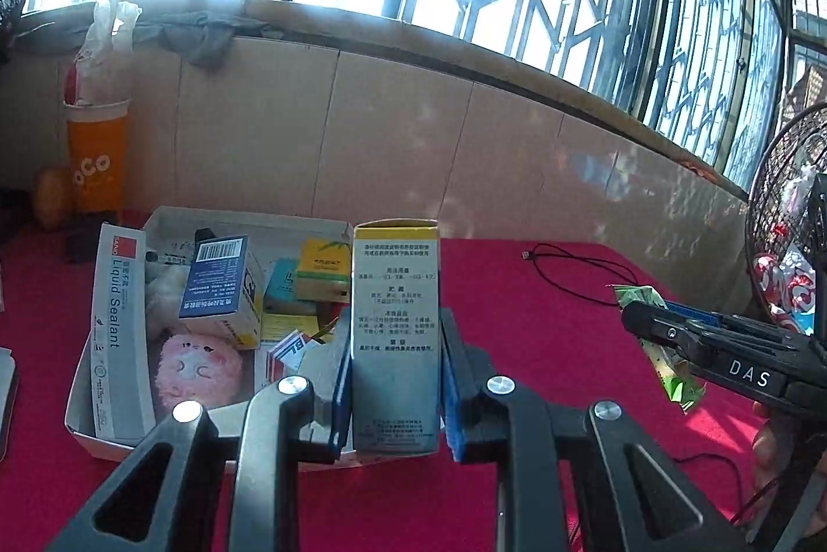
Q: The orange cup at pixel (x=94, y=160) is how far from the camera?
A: 28.5 cm
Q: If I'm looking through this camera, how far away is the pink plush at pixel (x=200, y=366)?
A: 20.0 cm
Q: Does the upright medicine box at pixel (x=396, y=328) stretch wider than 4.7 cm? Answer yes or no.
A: no
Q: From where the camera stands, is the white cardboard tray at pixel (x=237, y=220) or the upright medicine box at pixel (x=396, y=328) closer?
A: the upright medicine box
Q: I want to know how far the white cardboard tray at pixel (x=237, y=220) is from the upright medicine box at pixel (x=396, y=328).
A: 37.1 cm
